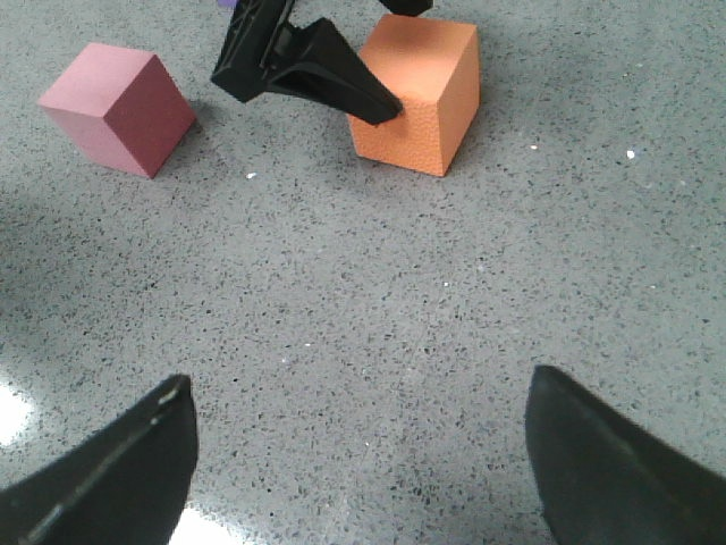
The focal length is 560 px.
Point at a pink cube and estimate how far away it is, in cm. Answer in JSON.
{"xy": [115, 101], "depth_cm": 34.4}
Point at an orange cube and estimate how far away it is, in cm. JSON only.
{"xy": [424, 59], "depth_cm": 30.8}
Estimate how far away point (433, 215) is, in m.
0.328
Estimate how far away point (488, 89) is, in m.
0.371
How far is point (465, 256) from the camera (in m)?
0.309
